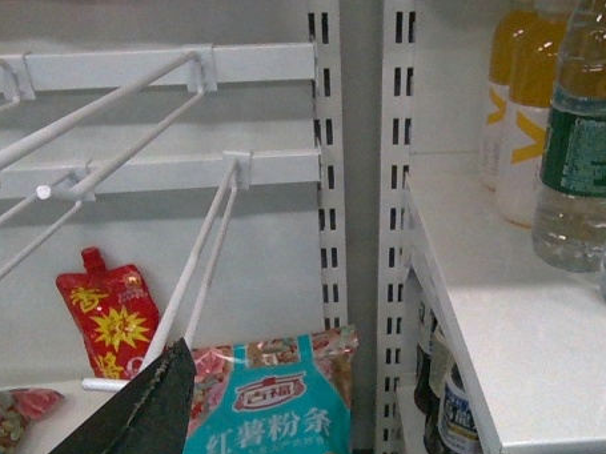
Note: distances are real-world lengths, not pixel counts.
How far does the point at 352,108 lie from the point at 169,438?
47.4cm

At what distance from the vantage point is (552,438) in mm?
243

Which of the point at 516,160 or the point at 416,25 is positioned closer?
the point at 516,160

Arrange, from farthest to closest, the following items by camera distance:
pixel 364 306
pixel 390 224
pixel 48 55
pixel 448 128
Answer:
pixel 364 306 → pixel 390 224 → pixel 448 128 → pixel 48 55

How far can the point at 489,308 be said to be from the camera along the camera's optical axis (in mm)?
340

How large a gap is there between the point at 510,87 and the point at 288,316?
0.36 metres

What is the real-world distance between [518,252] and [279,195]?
25.4cm

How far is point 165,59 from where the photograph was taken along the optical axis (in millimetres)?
471

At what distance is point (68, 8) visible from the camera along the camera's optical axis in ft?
1.53

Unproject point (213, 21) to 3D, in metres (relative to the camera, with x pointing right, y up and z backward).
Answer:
(-0.075, 0.176, -0.475)

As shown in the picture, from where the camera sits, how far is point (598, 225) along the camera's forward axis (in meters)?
0.34

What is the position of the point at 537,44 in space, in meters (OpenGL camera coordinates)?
(0.169, 0.132, -0.373)

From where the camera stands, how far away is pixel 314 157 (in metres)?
0.51

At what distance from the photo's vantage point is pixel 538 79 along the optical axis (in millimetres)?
376

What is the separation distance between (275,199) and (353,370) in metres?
0.27

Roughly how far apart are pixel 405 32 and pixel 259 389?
38.9cm

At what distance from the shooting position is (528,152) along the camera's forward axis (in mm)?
398

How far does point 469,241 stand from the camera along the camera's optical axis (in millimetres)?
420

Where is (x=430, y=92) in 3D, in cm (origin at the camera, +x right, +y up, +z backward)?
(12.4, 13.0, -51.0)

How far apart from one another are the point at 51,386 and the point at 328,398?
1.124 feet

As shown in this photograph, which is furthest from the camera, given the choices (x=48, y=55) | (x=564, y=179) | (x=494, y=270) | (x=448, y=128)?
(x=448, y=128)

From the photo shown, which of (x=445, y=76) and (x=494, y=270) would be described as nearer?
(x=494, y=270)

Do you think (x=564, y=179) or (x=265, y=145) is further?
(x=265, y=145)
